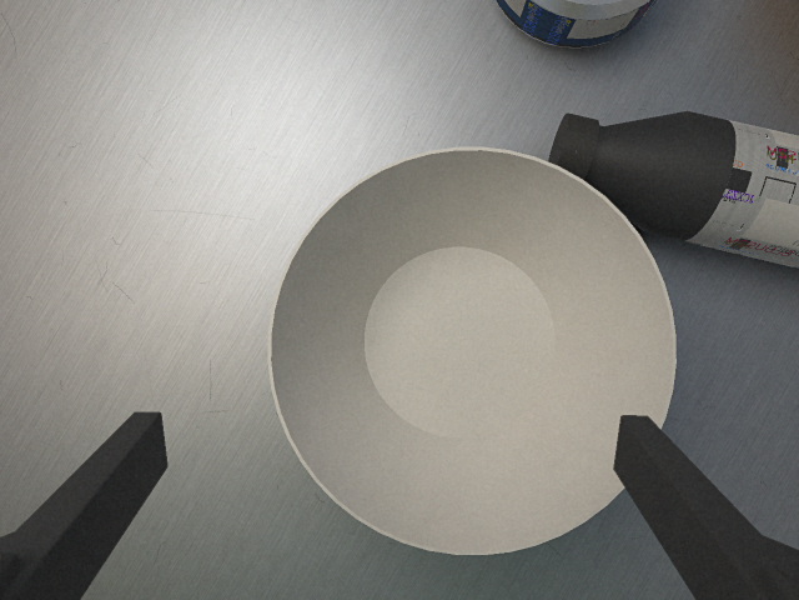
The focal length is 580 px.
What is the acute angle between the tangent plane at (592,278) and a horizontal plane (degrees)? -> 62 deg
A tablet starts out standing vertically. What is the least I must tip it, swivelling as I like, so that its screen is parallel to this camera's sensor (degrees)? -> 87 deg
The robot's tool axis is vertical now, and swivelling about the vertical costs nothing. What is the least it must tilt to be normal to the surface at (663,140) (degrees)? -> 27 deg
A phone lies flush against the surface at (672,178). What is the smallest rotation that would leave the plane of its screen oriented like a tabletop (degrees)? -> 31 deg
